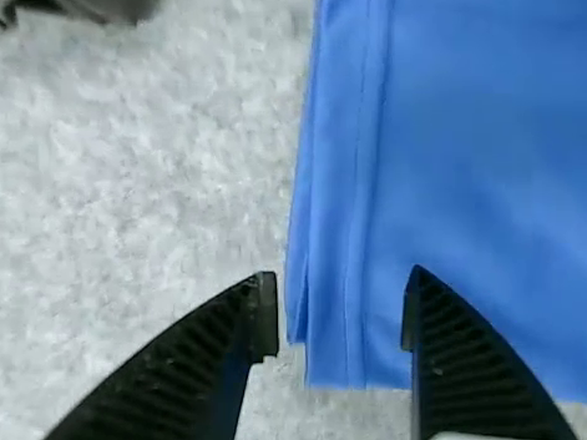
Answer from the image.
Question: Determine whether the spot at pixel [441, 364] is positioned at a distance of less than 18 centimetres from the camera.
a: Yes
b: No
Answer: a

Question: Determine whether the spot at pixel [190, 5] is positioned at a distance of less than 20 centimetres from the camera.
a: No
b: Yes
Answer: b

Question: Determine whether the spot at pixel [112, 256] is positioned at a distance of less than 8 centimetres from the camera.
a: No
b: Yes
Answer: a

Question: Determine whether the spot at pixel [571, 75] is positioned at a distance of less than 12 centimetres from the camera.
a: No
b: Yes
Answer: a

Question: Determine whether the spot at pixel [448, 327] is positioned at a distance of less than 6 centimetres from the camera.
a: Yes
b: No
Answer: b

